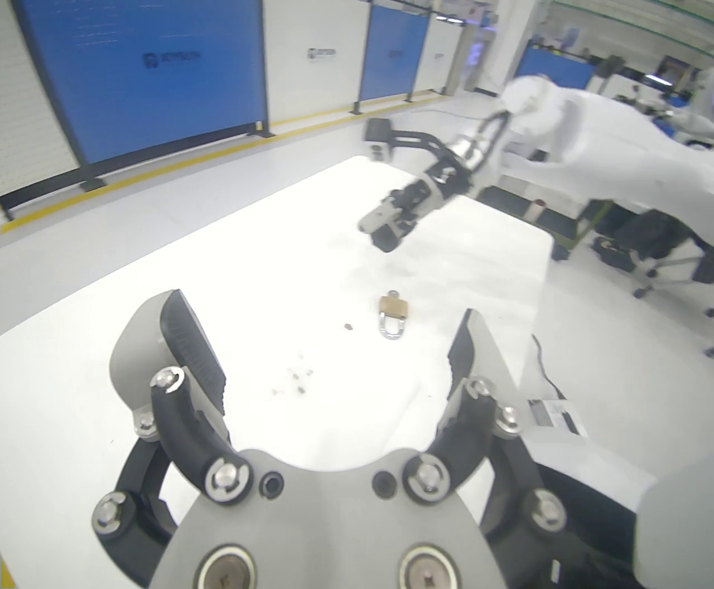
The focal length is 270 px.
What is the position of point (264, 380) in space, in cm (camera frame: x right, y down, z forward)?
(-8.9, 10.1, 32.5)

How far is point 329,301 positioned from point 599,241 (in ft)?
7.568

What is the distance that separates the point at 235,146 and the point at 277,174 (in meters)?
0.582

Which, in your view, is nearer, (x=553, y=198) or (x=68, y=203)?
(x=68, y=203)

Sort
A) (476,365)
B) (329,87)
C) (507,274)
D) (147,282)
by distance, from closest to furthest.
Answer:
(476,365) < (147,282) < (507,274) < (329,87)

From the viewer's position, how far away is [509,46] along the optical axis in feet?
13.236

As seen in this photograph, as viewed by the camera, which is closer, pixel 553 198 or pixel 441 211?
pixel 441 211

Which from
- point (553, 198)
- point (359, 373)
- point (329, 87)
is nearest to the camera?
point (359, 373)

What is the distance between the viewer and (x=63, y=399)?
0.911 ft

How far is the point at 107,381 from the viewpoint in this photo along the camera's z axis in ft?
0.980

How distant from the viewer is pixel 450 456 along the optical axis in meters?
0.063

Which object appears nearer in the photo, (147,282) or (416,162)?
(147,282)

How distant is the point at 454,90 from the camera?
4.472 m

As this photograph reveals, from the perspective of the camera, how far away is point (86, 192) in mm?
1565

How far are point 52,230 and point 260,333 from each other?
1797 mm

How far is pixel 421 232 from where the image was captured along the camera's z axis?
58.5 centimetres

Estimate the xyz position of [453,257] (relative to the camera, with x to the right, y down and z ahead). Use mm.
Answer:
(238, -81, 541)

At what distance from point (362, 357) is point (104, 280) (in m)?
0.410

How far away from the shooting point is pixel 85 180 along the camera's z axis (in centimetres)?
155.0

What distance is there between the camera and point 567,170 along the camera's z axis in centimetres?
29.0

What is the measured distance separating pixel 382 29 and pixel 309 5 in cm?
123.9

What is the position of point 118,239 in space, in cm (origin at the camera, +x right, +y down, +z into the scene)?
(-117.6, -31.6, 138.1)

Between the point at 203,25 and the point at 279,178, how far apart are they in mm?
1044
